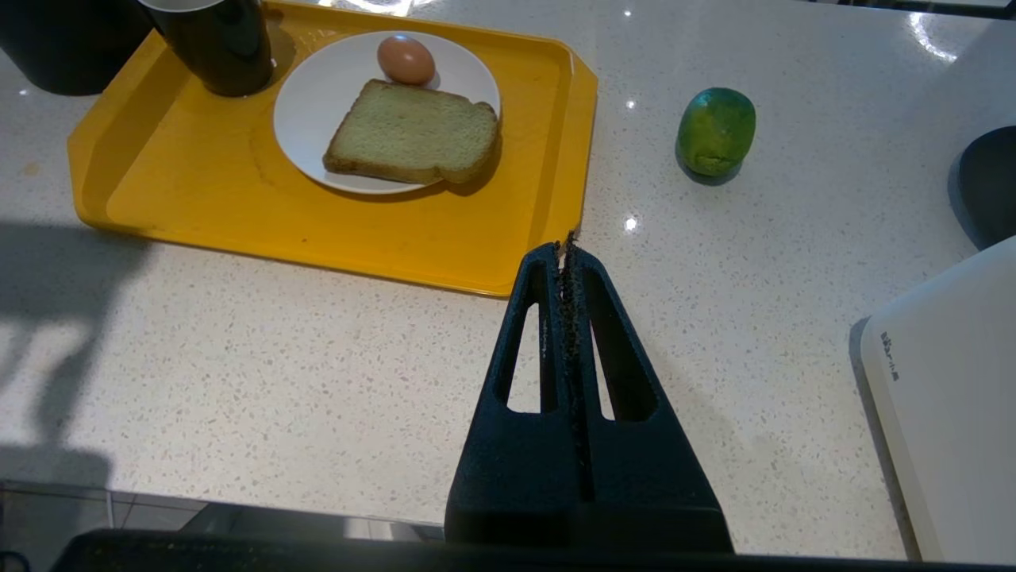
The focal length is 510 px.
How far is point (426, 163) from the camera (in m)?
0.41
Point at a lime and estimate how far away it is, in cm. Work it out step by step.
Location: (717, 120)
Edge pixels: (705, 175), (727, 88)
Size in the image = sqrt((727 - 705)**2 + (175 - 88)**2) = 90 px
Actual size ~ 7.3 cm
Distance from the camera = focal length * actual size / size in the image = 510 * 7.3 / 90 = 41.4 cm
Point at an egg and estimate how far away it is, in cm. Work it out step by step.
Location: (403, 56)
Edge pixels: (384, 40), (427, 82)
Size in the image = sqrt((427 - 384)**2 + (82 - 40)**2) = 60 px
Actual size ~ 5.5 cm
Distance from the camera = focal length * actual size / size in the image = 510 * 5.5 / 60 = 46.8 cm
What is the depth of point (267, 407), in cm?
35.4
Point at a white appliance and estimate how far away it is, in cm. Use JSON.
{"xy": [940, 336], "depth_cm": 30.0}
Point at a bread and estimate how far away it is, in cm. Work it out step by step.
Location: (414, 136)
Edge pixels: (340, 124), (494, 144)
Size in the image = sqrt((494 - 340)**2 + (144 - 124)**2) = 155 px
Actual size ~ 13.8 cm
Distance from the camera = focal length * actual size / size in the image = 510 * 13.8 / 155 = 45.4 cm
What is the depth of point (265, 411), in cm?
35.2
